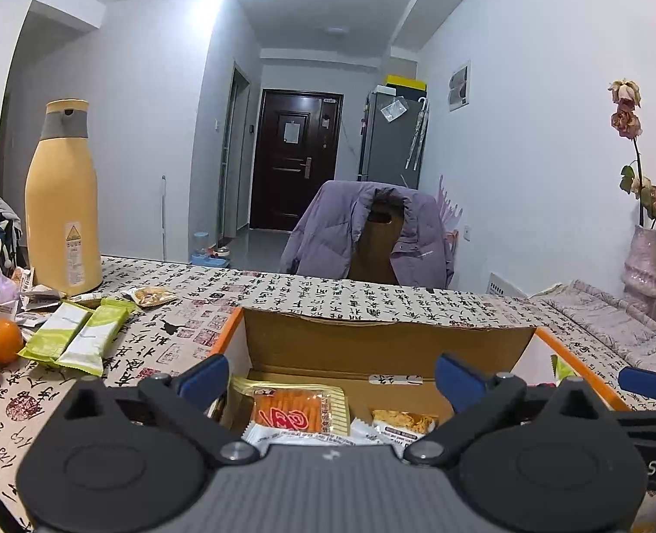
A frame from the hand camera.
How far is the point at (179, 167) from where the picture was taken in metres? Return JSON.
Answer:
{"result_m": 2.39}
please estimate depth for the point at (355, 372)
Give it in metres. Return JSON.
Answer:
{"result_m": 0.32}
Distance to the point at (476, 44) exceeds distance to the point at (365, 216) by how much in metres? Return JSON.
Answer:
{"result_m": 0.51}
